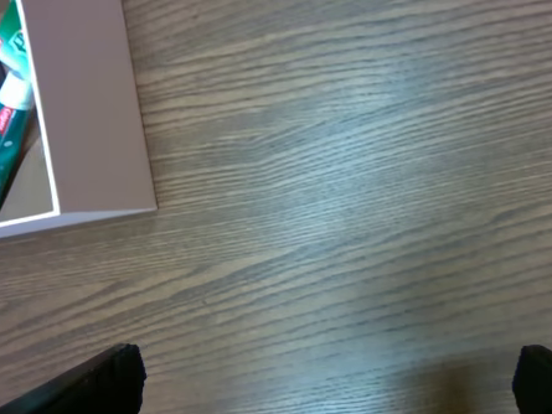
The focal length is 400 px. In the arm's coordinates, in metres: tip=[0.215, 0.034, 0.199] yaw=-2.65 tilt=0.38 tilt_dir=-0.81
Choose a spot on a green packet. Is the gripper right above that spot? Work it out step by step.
Green packet: pixel (8, 42)
Going straight down, the gripper lands at: (353, 251)
Offset right in the image: about -0.258 m
Offset up in the image: about 0.154 m
Image right, in the arm's axes = (cos(yaw), sin(yaw)) = (cos(-2.65), sin(-2.65)) = (-0.882, -0.472)
Image up, in the arm's axes = (-sin(yaw), cos(yaw)) = (0.472, -0.882)
Move = offset right * image right + offset up * image up = -0.258 * (-0.882, -0.472) + 0.154 * (0.472, -0.882) = (0.300, -0.014) m
New position = tip + move = (0.215, 0.034) + (0.300, -0.014) = (0.515, 0.020) m
Length of the move = sqrt(0.300^2 + (-0.014)^2) = 0.300 m
Lined up (within 0.02 m)? 0.300 >= 0.02, so no
